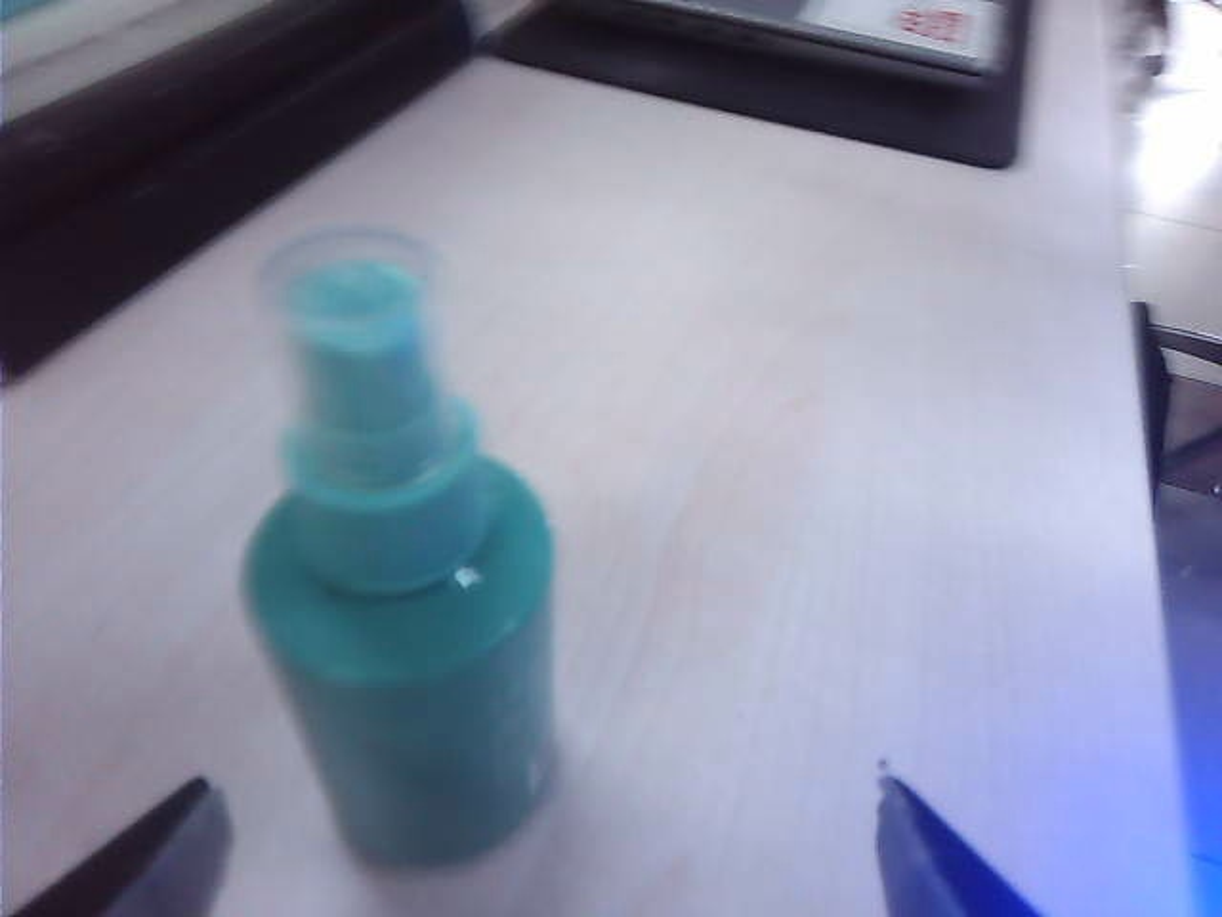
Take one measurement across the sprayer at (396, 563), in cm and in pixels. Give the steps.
Physical size ≈ 4.3 cm
Opposite edges: (245, 562), (552, 565)
Apparent size = √((552 - 245)² + (565 - 562)²) = 307 px
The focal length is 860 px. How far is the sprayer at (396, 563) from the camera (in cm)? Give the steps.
Depth = focal length × physical size / apparent size = 860 × 4.3 / 307 = 12.0 cm
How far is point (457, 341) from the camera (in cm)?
27.9
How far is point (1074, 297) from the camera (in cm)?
31.9
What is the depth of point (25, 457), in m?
0.232
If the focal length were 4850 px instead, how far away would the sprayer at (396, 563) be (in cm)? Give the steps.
Depth = focal length × physical size / apparent size = 4850 × 4.3 / 307 = 67.9 cm
